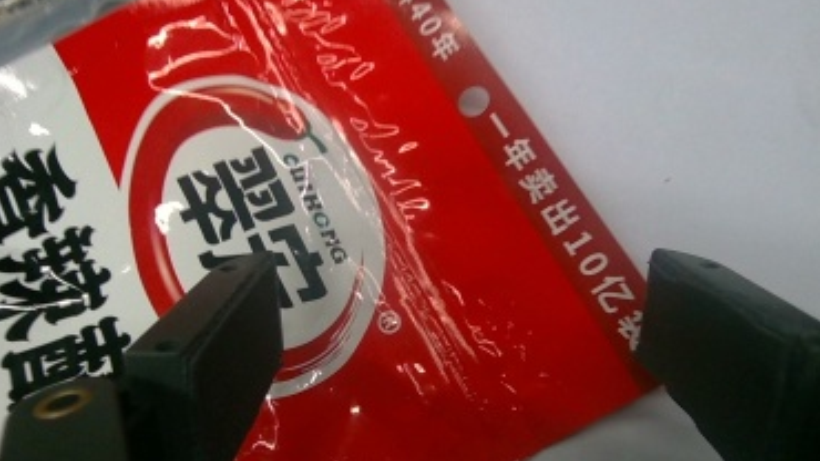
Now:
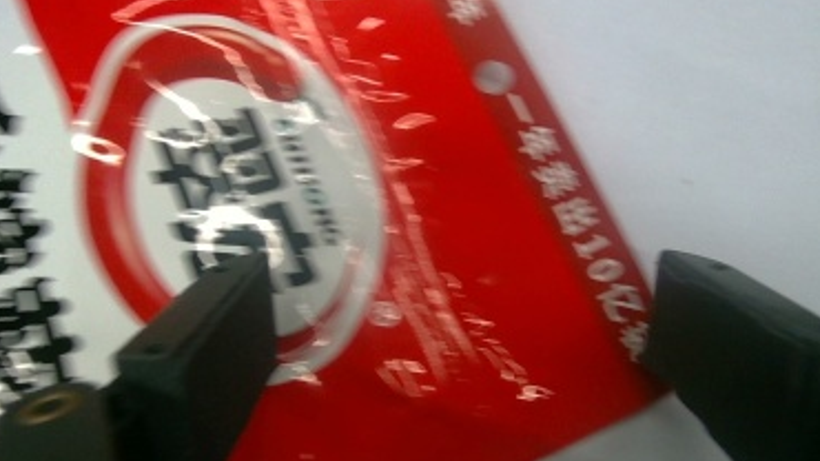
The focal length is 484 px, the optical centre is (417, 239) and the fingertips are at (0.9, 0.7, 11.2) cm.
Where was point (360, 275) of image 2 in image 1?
[364, 287]
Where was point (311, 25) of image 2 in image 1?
[312, 76]
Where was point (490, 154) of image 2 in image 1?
[478, 170]
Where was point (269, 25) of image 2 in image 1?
[277, 81]
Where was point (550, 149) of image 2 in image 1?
[533, 159]
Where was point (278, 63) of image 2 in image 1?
[283, 109]
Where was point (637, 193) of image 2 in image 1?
[621, 194]
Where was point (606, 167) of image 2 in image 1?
[588, 171]
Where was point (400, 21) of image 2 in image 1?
[388, 65]
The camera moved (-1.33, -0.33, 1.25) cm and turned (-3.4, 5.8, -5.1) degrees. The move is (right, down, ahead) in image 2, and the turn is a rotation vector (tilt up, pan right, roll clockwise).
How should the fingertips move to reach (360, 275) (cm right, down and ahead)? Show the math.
Same point in image 1: (364, 287)
Lens distortion: small
Corrected for the turn = (364, 287) rotated by (3.4, -5.8, 5.1) degrees = (311, 252)
Disparity in x = 311 - 360 = -49 px
Pixels from centre = 311 - 417 = -106 px
Depth = (focal length * move right - pixels from centre * move ahead) / disparity = (484 * (-1.33) - (-106) * 1.25) / (-49) = (-643.72 - (-132.5)) / (-49) = -511.22 / (-49) = 10.4 cm
Right of the camera = (x - centre x) * depth / focal length = (360 - 417) * 10.4 / 484 = -1.2 cm
Down from the camera = (y - centre y) * depth / focal length = (275 - 239) * 10.4 / 484 = 0.8 cm
From the fingertips = (right, down, depth) - fingertips = (-1.2, 0.8, 10.4) - (0.9, 0.7, 11.2) = (-2.1, 0.1, -0.8) cm
If I closed now, would that point be between the fingertips? maybe
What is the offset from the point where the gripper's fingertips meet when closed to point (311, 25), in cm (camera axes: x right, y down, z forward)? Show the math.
Same point in image 1: (312, 76)
Lens distortion: small
Corrected for the turn = (312, 76) rotated by (3.4, -5.8, 5.1) degrees = (274, 27)
Disparity in x = 274 - 311 = -37 px
Pixels from centre = 274 - 417 = -143 px
Depth = (focal length * move right - pixels from centre * move ahead) / disparity = (484 * (-1.33) - (-143) * 1.25) / (-37) = (-643.72 - (-178.75)) / (-37) = -464.97 / (-37) = 12.6 cm
Right of the camera = (x - centre x) * depth / focal length = (311 - 417) * 12.6 / 484 = -2.8 cm
Down from the camera = (y - centre y) * depth / focal length = (25 - 239) * 12.6 / 484 = -5.6 cm
From the fingertips = (right, down, depth) - fingertips = (-2.8, -5.6, 12.6) - (0.9, 0.7, 11.2) = (-3.7, -6.3, 1.4) cm
If I closed now, would that point be between the fingertips? no
